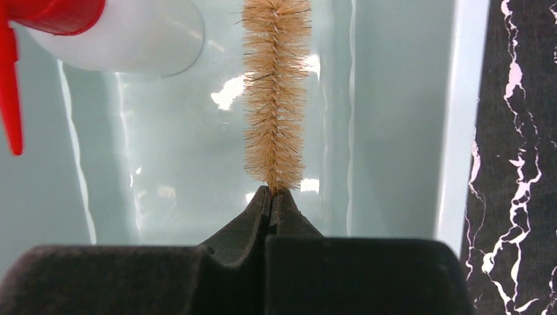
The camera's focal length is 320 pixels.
**Find the distance between point x=499, y=211 and the camera.
(a) 6.1 centimeters (b) 26.7 centimeters (c) 12.8 centimeters**
(b) 26.7 centimeters

**How far off is point x=74, y=229 from point x=501, y=236?
(a) 33.5 centimeters (b) 52.5 centimeters**
(a) 33.5 centimeters

**Could you work out the distance between point x=197, y=122 and point x=499, y=211?
(a) 107.5 centimeters (b) 26.5 centimeters (c) 53.4 centimeters**
(b) 26.5 centimeters

